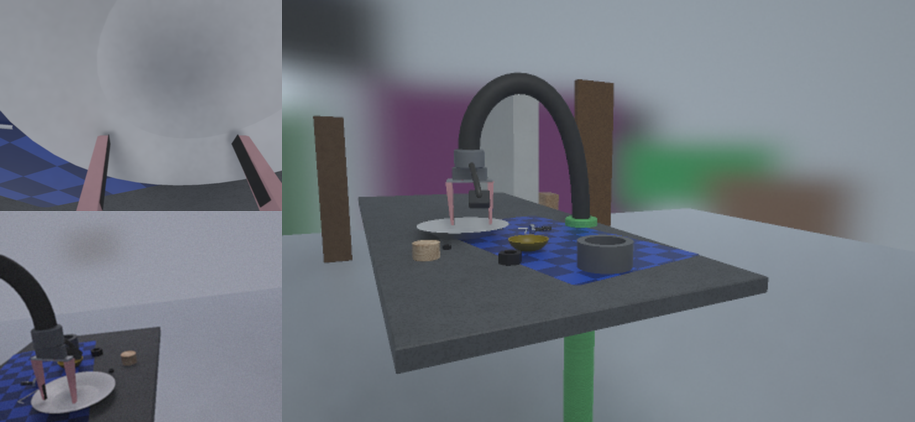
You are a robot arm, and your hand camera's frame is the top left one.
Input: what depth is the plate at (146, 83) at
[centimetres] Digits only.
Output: 10.3
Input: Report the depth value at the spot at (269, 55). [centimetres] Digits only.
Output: 9.1
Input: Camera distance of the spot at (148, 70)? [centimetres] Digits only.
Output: 9.7
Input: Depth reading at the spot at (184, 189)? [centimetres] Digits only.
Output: 24.2
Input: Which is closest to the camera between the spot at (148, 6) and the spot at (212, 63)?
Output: spot at (148, 6)
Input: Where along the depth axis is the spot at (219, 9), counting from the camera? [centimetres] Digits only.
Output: 7.5
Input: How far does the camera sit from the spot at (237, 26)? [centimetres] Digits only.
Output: 8.0
